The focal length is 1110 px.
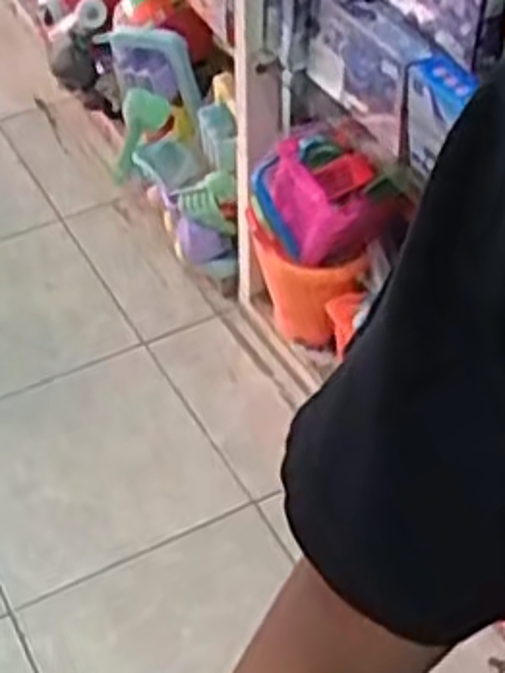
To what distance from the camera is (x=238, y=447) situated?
5.691ft

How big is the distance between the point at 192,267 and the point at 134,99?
0.313 m

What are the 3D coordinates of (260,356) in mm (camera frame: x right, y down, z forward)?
(12, 33, 1829)

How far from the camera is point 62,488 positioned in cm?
167.8

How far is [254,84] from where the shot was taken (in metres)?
1.556

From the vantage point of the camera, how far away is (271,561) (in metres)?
1.614

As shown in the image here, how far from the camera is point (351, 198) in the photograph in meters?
1.532

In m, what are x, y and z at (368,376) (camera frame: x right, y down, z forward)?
(0.035, 0.012, 0.344)

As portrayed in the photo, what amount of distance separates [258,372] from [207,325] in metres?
0.155

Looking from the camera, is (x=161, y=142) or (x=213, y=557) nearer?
(x=213, y=557)

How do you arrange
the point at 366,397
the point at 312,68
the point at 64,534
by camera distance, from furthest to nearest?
the point at 64,534 → the point at 312,68 → the point at 366,397

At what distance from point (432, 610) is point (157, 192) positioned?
65.39 inches

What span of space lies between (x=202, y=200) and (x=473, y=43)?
66.2 centimetres

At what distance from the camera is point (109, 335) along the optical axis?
1.925 metres

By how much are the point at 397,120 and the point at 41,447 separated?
0.774m

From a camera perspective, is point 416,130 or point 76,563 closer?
point 416,130

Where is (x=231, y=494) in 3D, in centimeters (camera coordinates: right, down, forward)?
(-3.3, 23.6, 167.7)

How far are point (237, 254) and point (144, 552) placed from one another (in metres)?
0.547

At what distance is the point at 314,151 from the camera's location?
5.169ft

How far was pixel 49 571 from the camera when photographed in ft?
5.228

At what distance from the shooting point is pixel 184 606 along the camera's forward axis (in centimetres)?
156.0

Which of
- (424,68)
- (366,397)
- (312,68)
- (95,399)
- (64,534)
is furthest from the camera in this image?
(95,399)

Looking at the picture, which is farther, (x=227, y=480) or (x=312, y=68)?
(x=227, y=480)
